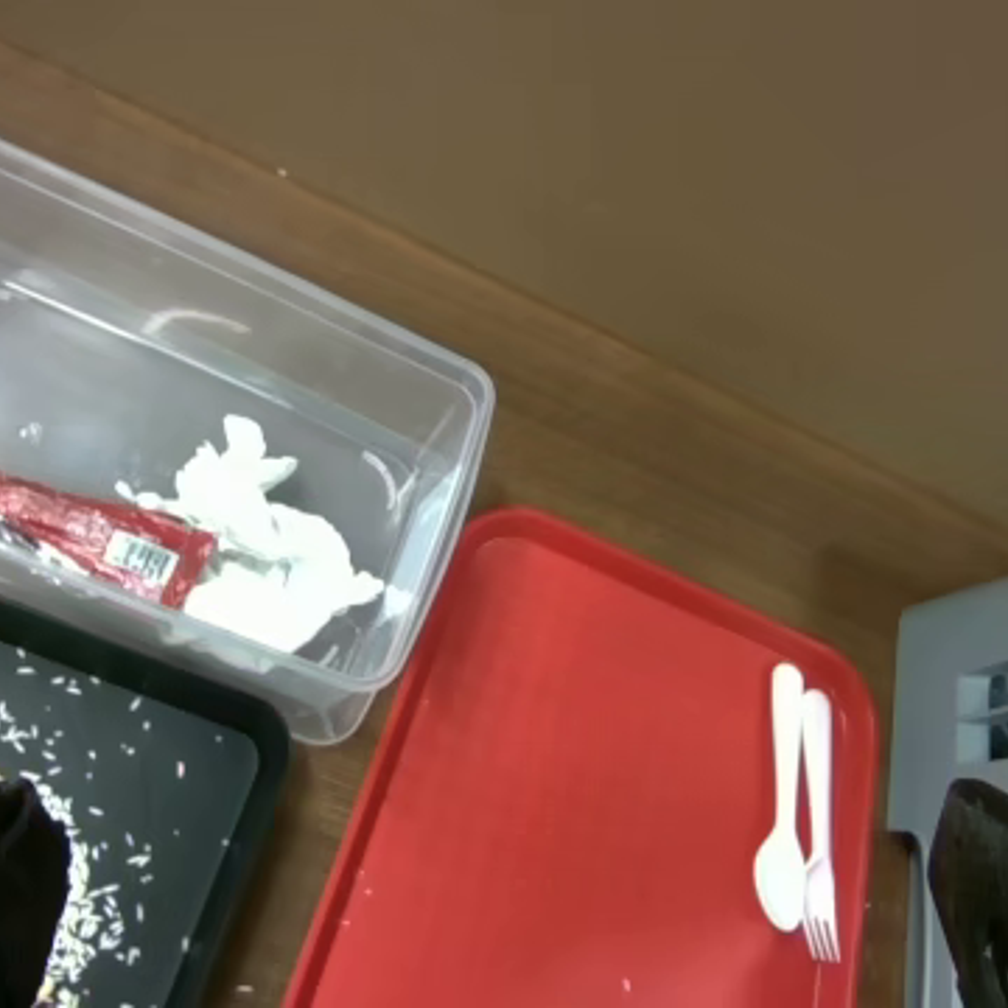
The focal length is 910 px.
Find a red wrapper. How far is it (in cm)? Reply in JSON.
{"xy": [127, 544], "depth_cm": 44.3}
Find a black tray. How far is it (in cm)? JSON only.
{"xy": [177, 779], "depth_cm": 43.9}
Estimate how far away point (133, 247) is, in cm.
46.7
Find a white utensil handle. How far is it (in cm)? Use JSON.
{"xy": [819, 715], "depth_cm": 57.2}
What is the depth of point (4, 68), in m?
0.572
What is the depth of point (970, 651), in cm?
57.1
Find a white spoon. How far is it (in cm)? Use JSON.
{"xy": [782, 852], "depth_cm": 52.2}
